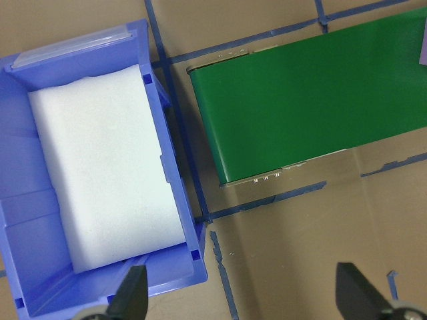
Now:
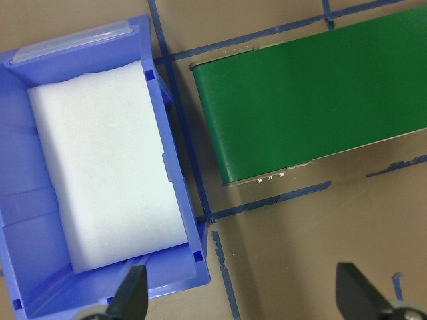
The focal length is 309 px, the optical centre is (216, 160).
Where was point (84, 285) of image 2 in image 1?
[84, 284]
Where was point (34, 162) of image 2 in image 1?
[35, 164]
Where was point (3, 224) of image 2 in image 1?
[5, 224]
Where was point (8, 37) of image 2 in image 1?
[9, 42]
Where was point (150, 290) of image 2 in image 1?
[149, 288]
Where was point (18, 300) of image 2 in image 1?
[20, 299]
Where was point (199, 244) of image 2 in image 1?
[197, 243]
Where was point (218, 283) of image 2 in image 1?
[216, 282]
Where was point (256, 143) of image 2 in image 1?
[252, 144]
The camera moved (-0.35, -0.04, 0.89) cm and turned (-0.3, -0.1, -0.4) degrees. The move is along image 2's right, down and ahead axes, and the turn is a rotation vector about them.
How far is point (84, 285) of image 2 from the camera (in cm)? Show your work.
In image 1: (84, 284)
Lens distortion: small
Without the rotation = (84, 284) rotated by (0.3, 0.1, 0.4) degrees = (84, 281)
Shift in y = 281 - 285 = -4 px, too small to triangulate
Depth by eye ~ 37.7 cm
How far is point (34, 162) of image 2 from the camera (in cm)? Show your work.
In image 1: (35, 164)
Lens distortion: small
Without the rotation = (35, 164) rotated by (0.3, 0.1, 0.4) degrees = (36, 161)
Shift in x = 36 - 34 = 2 px, too small to triangulate
Depth by eye ~ 39.5 cm
